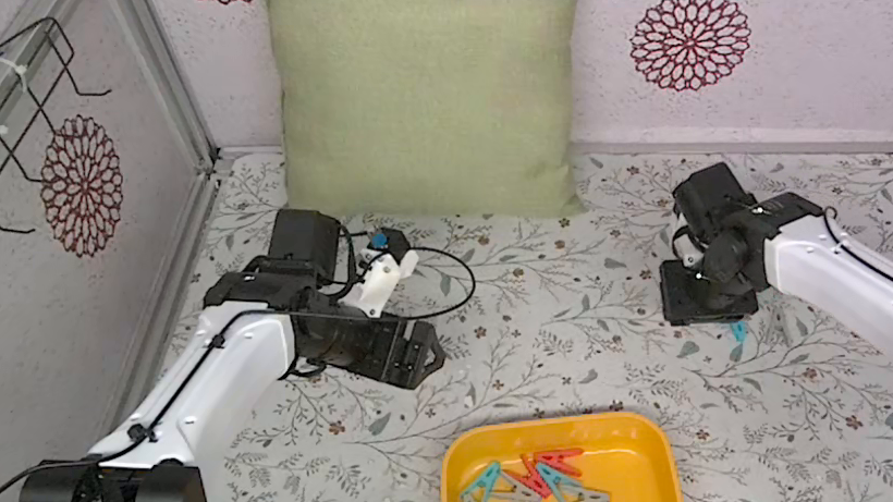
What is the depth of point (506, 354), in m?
1.019
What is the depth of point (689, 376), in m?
0.999
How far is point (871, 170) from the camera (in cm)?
122.4
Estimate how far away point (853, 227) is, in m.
1.156
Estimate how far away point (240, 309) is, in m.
0.601
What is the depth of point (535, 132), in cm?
104.6
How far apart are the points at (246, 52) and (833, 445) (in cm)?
91.9
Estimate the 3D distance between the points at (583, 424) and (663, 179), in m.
0.420
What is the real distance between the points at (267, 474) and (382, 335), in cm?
26.9
